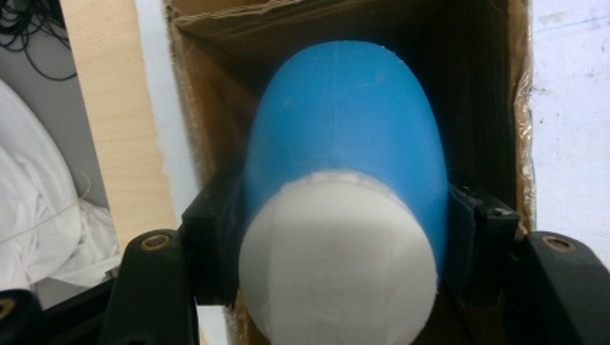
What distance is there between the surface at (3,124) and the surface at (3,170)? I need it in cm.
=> That's roughly 15.5cm.
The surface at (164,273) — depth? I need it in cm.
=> Roughly 6.0cm from the viewpoint.
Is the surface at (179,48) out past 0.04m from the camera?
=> Yep
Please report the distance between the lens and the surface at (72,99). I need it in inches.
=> The depth is 41.5in.
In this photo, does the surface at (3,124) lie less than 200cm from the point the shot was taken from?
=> Yep
